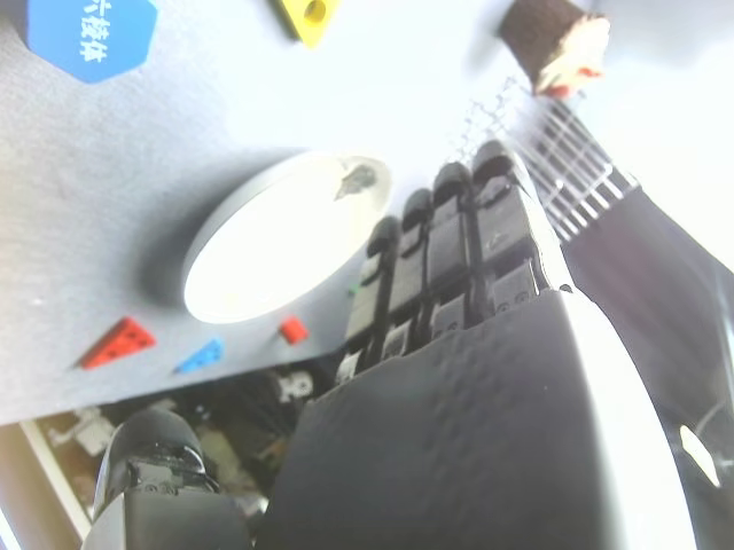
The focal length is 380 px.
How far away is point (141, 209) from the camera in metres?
0.20

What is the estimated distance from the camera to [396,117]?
300 mm

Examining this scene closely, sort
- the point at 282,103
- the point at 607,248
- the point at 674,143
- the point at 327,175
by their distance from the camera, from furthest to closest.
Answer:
the point at 607,248, the point at 674,143, the point at 327,175, the point at 282,103

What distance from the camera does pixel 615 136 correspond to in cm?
45.8

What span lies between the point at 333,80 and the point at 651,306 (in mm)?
918

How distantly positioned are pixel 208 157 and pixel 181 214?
4.3cm

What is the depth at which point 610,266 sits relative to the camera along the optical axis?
2.985ft

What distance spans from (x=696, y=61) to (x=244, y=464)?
2.46m

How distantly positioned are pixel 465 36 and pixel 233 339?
1.262 ft

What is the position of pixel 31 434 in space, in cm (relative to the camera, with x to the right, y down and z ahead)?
(-51.9, 20.5, 52.7)

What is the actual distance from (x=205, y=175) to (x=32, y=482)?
549 millimetres

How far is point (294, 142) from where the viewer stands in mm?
243

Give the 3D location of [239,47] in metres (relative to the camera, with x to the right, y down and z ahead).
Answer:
(-0.068, -0.110, 0.167)

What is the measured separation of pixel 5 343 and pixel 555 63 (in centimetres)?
39.5

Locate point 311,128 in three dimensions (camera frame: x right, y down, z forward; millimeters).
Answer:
(-52, -106, 243)

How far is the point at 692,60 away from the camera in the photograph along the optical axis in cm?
36.8

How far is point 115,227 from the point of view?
20.0cm

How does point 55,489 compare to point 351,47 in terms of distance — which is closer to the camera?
point 351,47

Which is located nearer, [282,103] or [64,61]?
[64,61]

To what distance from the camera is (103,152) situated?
6.41 inches

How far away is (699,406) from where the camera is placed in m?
0.83

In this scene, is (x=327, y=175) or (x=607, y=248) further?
(x=607, y=248)

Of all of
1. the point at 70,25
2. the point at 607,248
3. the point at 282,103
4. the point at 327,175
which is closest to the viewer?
the point at 70,25
